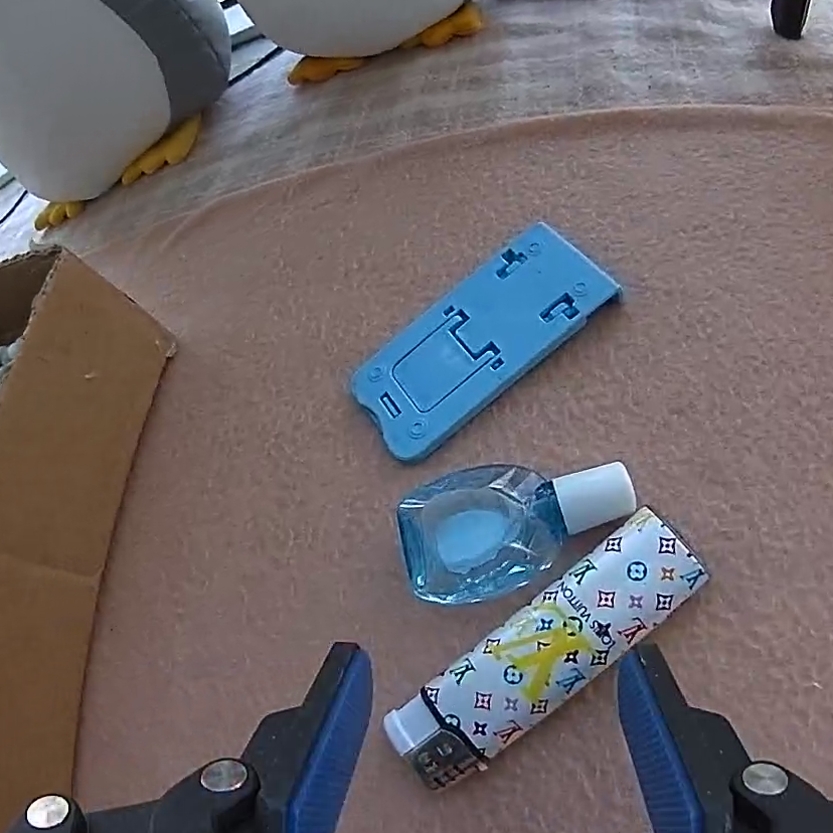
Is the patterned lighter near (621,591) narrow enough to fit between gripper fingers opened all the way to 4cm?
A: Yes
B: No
A
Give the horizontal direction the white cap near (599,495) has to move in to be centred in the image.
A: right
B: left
B
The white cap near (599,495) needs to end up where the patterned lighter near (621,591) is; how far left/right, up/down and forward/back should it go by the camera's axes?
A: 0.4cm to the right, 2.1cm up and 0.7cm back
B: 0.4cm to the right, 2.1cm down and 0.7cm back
B
